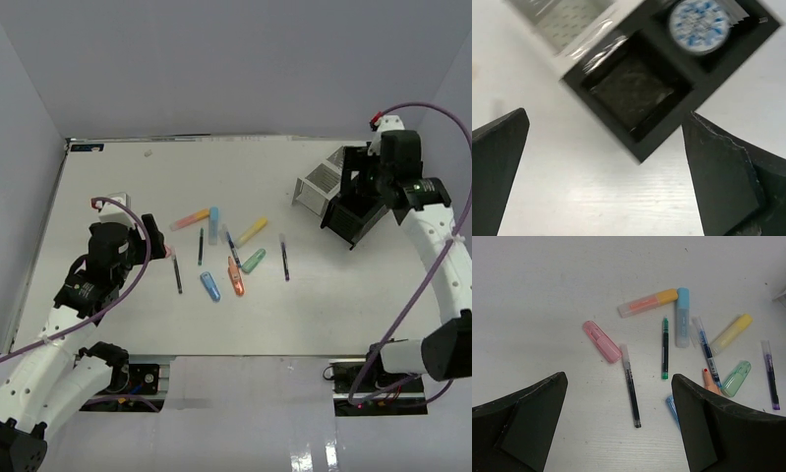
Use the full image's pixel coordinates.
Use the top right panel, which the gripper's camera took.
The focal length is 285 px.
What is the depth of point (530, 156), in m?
0.39
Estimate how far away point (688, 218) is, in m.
0.38
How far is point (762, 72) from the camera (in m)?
0.39
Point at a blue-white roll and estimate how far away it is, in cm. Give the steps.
Position in the image: (698, 24)
Edges: (678, 3), (721, 45)
Size in the image = sqrt((721 - 678)^2 + (45 - 3)^2) = 60 px
Physical size: about 5.8 cm
Distance from the camera = focal length * physical size / size in the image = 285 * 5.8 / 60 = 27.6 cm
